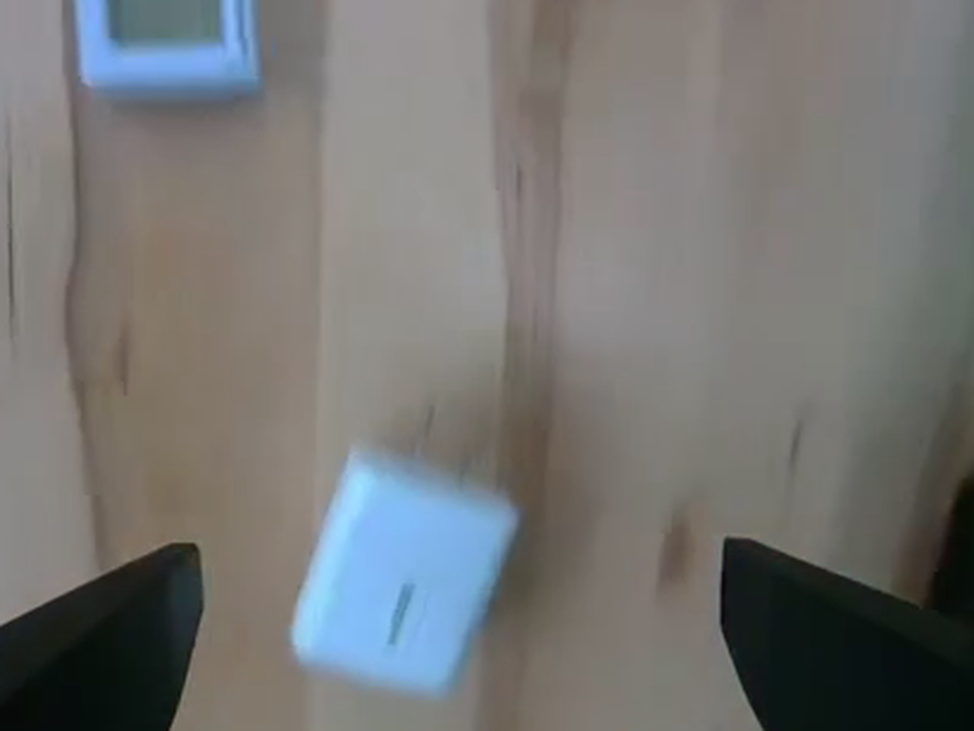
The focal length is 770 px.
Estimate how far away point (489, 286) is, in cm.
17.8
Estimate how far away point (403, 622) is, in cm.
16.3
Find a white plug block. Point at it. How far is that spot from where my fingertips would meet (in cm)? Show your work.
Where the fingertips would meet: pixel (464, 570), depth: about 11.0 cm
White plug block: pixel (420, 527), depth: about 15.9 cm
Ahead = object depth - fingertip depth = 15.9 - 11.0 = 4.9 cm
Right of the fingertips: about -0.4 cm
Down from the fingertips: about 0.0 cm
Total distance = sqrt(ahead^2 + right^2 + down^2) = sqrt(4.9^2 + (-0.4)^2 + 0.0^2) = 4.9 cm
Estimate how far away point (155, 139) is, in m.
0.17
